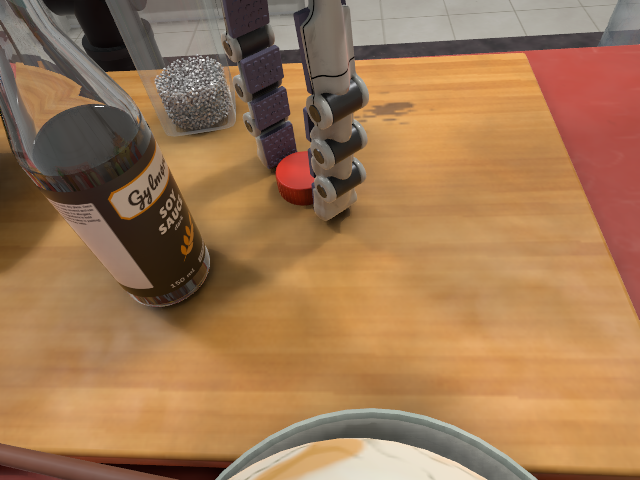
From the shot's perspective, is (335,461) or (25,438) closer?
(335,461)

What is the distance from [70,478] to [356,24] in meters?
2.203

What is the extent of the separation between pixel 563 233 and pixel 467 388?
10.4cm

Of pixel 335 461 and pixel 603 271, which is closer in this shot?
pixel 335 461

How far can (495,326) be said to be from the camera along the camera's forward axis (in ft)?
0.675

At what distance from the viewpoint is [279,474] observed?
4.01 inches

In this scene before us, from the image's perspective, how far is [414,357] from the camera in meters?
0.200

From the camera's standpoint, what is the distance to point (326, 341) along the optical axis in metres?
0.208

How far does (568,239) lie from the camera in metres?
0.232

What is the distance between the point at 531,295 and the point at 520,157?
98 millimetres

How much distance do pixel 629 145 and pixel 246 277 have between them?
10.52 inches

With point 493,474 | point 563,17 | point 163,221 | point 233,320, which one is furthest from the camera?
point 563,17

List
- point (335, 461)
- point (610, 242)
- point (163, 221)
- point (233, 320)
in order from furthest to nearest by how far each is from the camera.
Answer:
1. point (610, 242)
2. point (233, 320)
3. point (163, 221)
4. point (335, 461)

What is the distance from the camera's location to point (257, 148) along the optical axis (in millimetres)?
271

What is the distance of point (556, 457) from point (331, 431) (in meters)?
0.091

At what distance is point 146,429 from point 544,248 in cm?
21.1

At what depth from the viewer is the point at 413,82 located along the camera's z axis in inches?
12.81

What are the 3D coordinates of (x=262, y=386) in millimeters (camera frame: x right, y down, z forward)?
(-26, 66, 197)

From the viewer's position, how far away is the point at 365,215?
0.252 metres

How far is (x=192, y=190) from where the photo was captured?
0.903ft

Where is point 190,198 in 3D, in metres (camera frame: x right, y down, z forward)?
(-0.080, -0.026, 0.271)

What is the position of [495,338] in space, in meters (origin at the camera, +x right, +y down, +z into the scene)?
(0.081, 0.045, 0.202)

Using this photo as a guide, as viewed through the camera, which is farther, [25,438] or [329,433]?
[25,438]
